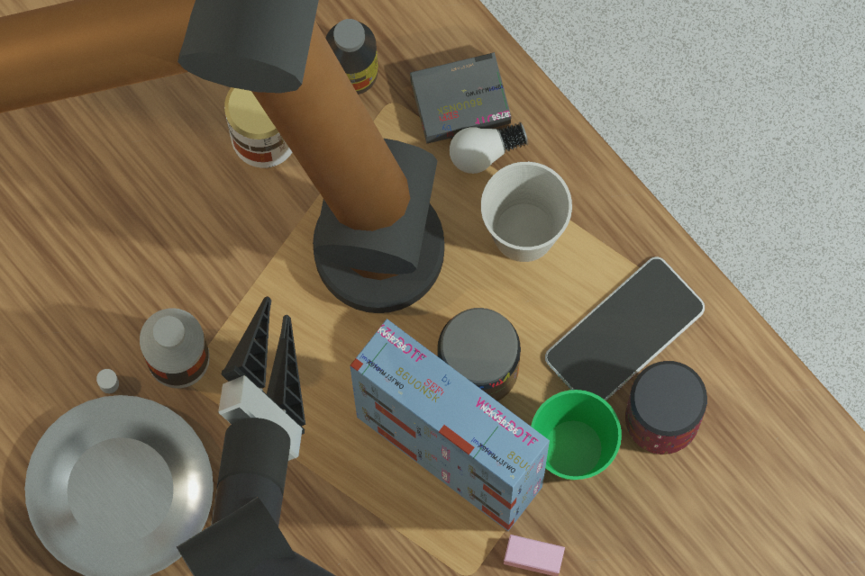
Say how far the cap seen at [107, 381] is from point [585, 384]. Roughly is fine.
47 cm
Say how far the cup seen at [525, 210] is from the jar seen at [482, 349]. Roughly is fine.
20 cm
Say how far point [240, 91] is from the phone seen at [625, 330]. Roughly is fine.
45 cm
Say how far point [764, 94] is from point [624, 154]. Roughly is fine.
18 cm
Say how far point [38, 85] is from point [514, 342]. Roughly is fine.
75 cm
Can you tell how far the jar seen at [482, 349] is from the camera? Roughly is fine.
351 cm
